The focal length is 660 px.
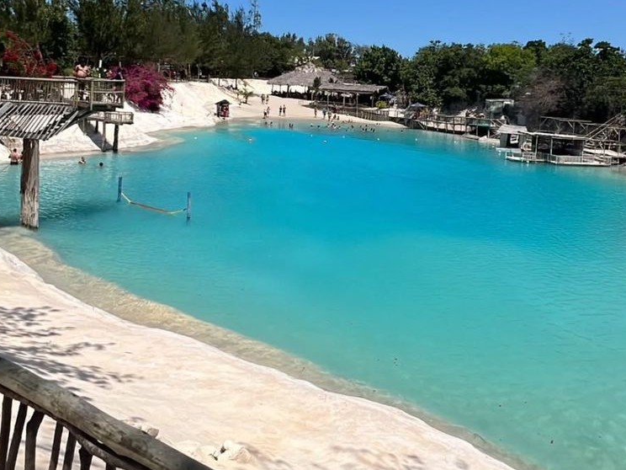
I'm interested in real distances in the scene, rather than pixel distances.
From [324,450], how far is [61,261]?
12.7m

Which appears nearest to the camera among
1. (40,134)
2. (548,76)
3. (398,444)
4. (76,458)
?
(76,458)

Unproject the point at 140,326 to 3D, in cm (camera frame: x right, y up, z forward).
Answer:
(-357, -189, 1388)

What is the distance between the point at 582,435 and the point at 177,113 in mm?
62185

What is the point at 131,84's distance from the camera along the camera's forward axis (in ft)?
194

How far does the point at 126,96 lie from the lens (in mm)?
58797

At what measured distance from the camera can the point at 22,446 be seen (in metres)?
5.79

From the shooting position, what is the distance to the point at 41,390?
346cm

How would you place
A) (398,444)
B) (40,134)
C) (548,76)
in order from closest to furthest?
(398,444)
(40,134)
(548,76)

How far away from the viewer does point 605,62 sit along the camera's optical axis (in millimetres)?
64728

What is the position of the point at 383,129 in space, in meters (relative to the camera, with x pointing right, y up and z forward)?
(8.33, 12.51, 78.50)

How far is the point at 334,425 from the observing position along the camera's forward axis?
9729 mm

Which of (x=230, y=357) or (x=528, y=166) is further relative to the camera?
(x=528, y=166)

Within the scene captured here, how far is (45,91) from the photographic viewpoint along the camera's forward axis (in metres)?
22.7

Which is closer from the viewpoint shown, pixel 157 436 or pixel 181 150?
pixel 157 436

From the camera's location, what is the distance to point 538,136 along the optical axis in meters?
56.1

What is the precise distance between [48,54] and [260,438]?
59948 millimetres

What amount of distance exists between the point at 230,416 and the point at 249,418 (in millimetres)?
266

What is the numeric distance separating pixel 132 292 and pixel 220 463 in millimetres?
10002

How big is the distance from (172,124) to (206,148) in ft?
46.2

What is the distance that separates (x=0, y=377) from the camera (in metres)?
3.58

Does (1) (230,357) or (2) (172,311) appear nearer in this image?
(1) (230,357)

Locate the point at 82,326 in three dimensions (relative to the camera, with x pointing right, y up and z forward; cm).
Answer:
(-431, -171, 1264)
